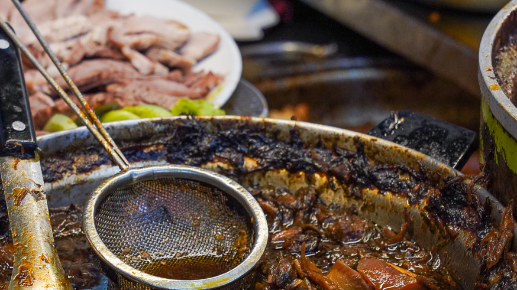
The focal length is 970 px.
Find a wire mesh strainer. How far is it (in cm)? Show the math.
Pixel: (175, 234)
Edges: (85, 213), (261, 254)
Apparent span = √((261 - 85)² + (254 - 213)²) = 181 px
Actual span ≈ 14.1 cm
Depth = focal length × actual span / apparent span = 970 × 14.1 / 181 = 75.6 cm
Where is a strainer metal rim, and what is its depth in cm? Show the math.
Pixel: (178, 174)
Edges: (84, 214), (267, 237)
Apparent span = √((267 - 84)² + (237 - 214)²) = 184 px
Actual span ≈ 13.9 cm
Depth = focal length × actual span / apparent span = 970 × 13.9 / 184 = 73.3 cm
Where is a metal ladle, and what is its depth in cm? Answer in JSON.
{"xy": [29, 211], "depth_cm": 70.9}
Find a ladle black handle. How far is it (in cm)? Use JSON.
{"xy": [6, 93], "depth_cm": 73.6}
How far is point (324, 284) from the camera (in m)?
0.714
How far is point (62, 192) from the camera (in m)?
0.802
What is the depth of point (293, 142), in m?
0.818
